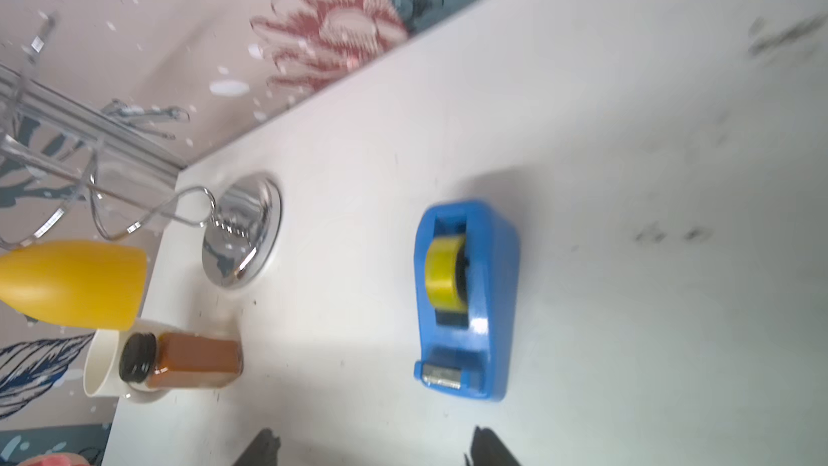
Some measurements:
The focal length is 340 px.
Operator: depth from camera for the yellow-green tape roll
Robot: Approximately 0.204 m.
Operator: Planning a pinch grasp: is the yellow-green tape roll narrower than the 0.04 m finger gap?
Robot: Yep.
